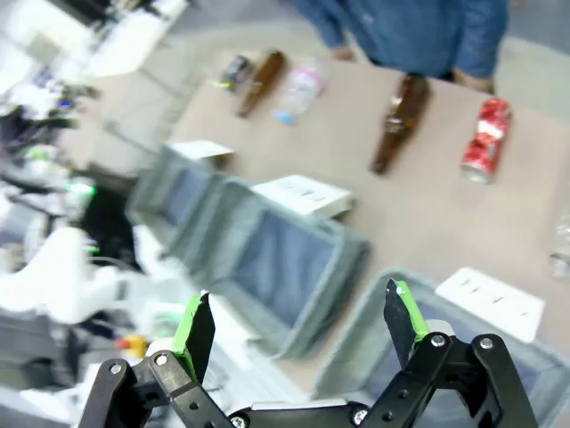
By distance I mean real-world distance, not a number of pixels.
The distance separating point (264, 281) and point (419, 123) is roughly 386 mm.
Taking depth into account, point (181, 368) and point (304, 197) are 390 mm apart.
Measured from the camera, point (501, 379) is 69 mm away.
Measured in 3D, the distance from point (501, 379) to point (236, 280) is 532 mm.
